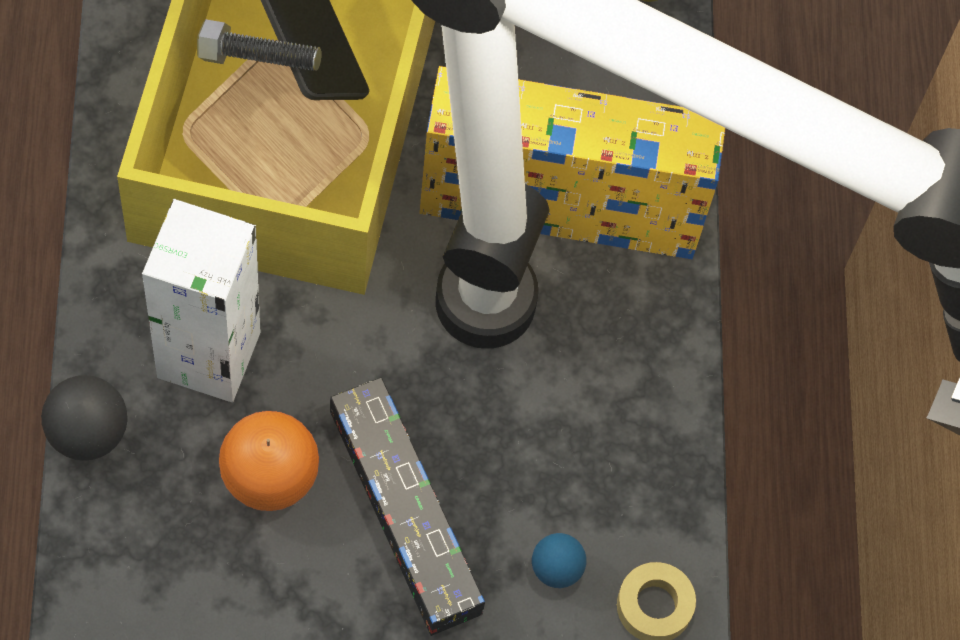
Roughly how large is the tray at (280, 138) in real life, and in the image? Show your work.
Physical size ≈ 11.7 cm
Endpoints: (225, 81), (326, 185)
Apparent size = √((326 − 225)² + (185 − 81)²) = 145 px
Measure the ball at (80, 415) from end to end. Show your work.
Physical size ≈ 6.5 cm
Endpoints: (53, 388), (113, 447)
Apparent size = √((113 − 53)² + (447 − 388)²) = 84 px
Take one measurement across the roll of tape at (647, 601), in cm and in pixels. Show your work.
Physical size ≈ 6.1 cm
Endpoints: (617, 601), (695, 601)
Apparent size = 695 − 617 = 78 px
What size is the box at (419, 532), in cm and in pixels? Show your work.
Physical size ≈ 20.5 cm
Endpoints: (354, 388), (460, 623)
Apparent size = √((460 − 354)² + (623 − 388)²) = 258 px
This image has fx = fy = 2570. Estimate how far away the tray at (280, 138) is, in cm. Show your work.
Distance from the camera = focal length × physical size ÷ apparent size = 2570 × 11.7 ÷ 145 = 207.4 cm
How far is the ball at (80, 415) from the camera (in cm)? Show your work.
Distance from the camera = focal length × physical size ÷ apparent size = 2570 × 6.5 ÷ 84 = 198.9 cm
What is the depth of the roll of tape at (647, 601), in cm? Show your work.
Distance from the camera = focal length × physical size ÷ apparent size = 2570 × 6.1 ÷ 78 = 201.0 cm
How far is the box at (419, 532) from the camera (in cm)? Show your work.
Distance from the camera = focal length × physical size ÷ apparent size = 2570 × 20.5 ÷ 258 = 204.2 cm
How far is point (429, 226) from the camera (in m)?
2.134
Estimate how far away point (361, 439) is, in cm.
201.9
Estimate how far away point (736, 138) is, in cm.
293.9
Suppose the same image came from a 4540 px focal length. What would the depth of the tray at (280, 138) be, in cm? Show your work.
Distance from the camera = focal length × physical size ÷ apparent size = 4540 × 11.7 ÷ 145 = 366.3 cm
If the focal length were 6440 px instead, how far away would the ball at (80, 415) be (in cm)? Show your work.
Distance from the camera = focal length × physical size ÷ apparent size = 6440 × 6.5 ÷ 84 = 498.3 cm
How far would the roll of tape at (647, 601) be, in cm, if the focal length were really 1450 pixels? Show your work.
Distance from the camera = focal length × physical size ÷ apparent size = 1450 × 6.1 ÷ 78 = 113.4 cm
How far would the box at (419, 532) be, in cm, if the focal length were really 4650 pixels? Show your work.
Distance from the camera = focal length × physical size ÷ apparent size = 4650 × 20.5 ÷ 258 = 369.5 cm
